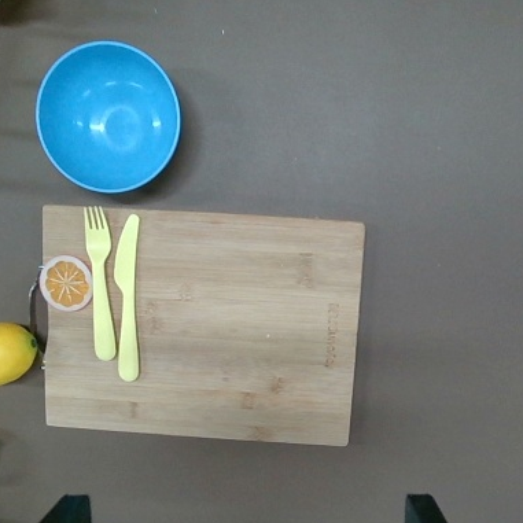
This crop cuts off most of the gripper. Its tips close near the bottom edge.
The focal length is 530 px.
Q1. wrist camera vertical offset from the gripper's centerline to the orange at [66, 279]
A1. 55 mm up

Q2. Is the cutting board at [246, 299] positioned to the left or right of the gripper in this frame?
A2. left

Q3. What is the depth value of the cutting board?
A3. 546 mm

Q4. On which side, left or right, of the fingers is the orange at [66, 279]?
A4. left

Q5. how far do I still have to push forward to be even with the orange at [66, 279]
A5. 388 mm

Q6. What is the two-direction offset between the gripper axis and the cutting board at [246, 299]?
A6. 28 mm left, 34 mm up

